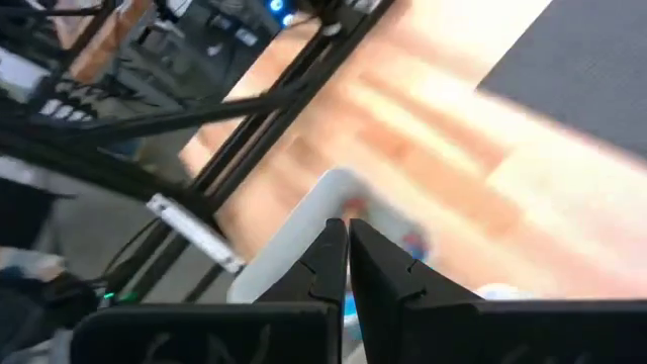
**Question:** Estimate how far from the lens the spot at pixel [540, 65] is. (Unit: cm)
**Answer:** The camera is 35.2 cm from the spot at pixel [540, 65].

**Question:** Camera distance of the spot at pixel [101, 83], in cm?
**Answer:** About 127.4 cm.

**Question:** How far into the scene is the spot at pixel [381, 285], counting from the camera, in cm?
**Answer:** Somewhere near 6.7 cm.

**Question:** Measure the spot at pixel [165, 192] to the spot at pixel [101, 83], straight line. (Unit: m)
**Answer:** The distance is about 1.115 m.

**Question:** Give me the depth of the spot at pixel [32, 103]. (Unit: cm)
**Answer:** It's 121.9 cm away.

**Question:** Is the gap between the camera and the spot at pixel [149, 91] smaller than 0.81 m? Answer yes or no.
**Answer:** No

